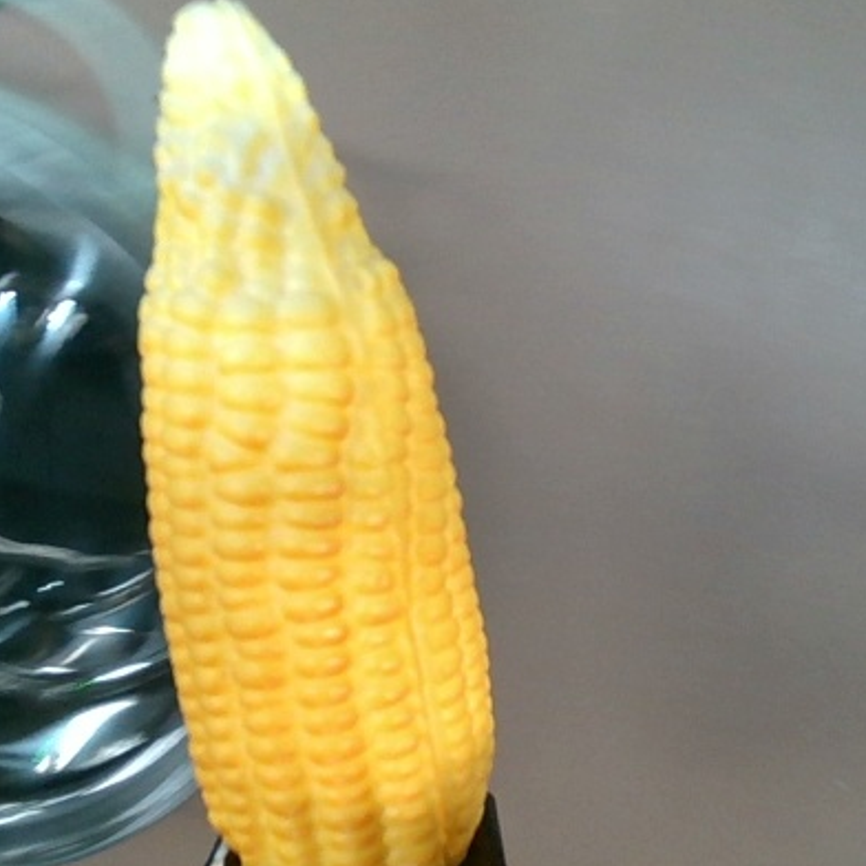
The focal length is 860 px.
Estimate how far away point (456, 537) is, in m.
0.122
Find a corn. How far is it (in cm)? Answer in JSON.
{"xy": [321, 615], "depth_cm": 11.1}
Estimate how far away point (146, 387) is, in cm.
10.9
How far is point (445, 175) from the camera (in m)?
0.329
